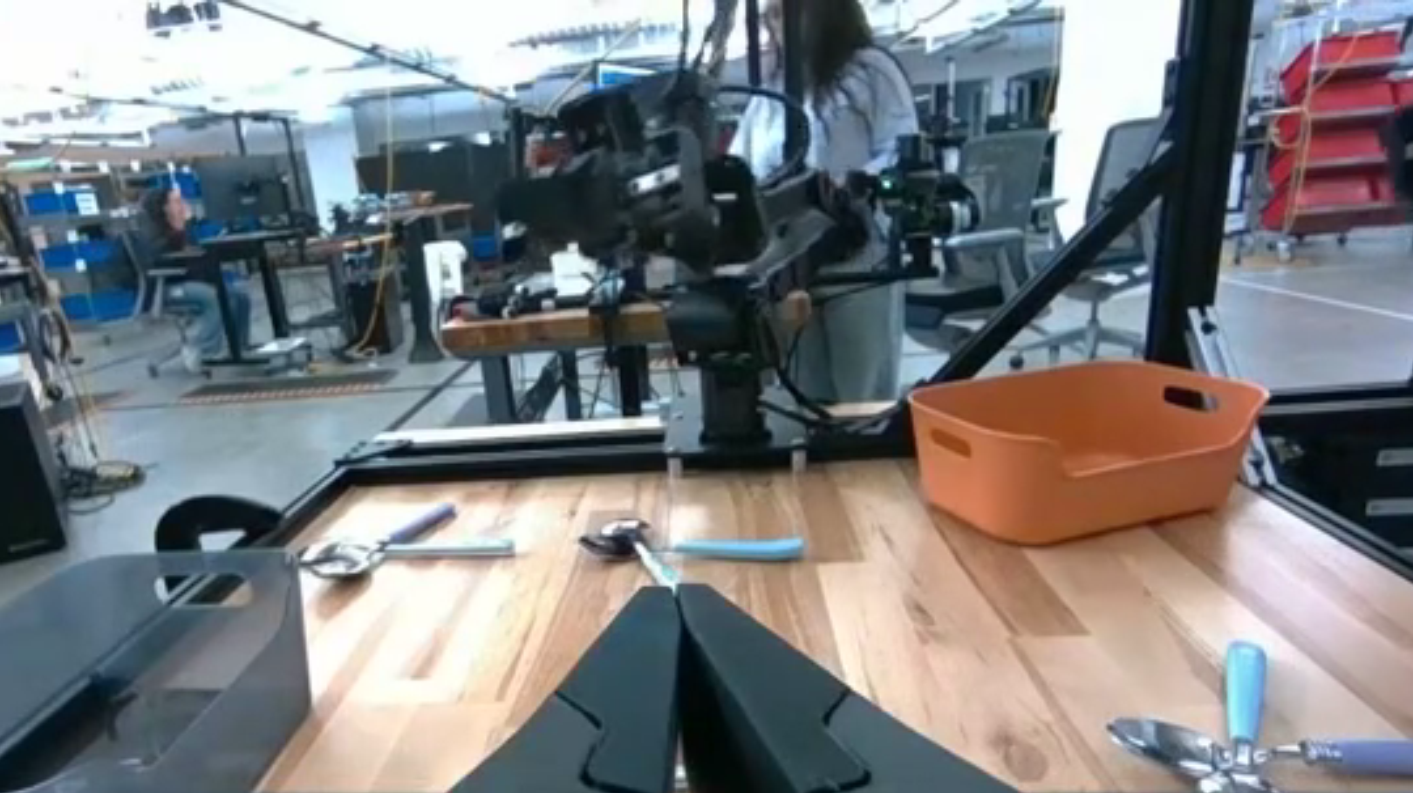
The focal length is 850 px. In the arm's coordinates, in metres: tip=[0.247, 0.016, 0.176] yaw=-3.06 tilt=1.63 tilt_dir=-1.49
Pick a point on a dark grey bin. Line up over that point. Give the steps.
Dark grey bin: at (24, 687)
Where the gripper would land: below the picture
Offset right in the picture ≈ -0.320 m
Offset up in the picture ≈ 0.273 m
Picture right, in the arm's axes = (cos(yaw), sin(yaw)) = (cos(-3.06), sin(-3.06)) = (-0.997, -0.082)
Picture up, in the arm's axes = (-sin(yaw), cos(yaw)) = (0.082, -0.997)
Move = offset right × picture right + offset up × picture up = -0.320 × (-0.997, -0.082) + 0.273 × (0.082, -0.997) = (0.341, -0.246) m
Goal = tip + move = (0.247, 0.016) + (0.341, -0.246) = (0.588, -0.230) m
Distance to move = √(0.341² + (-0.246)²) = 0.420 m
Lined up to begin with (within 0.02 m)? 0.420 ≥ 0.02, so no
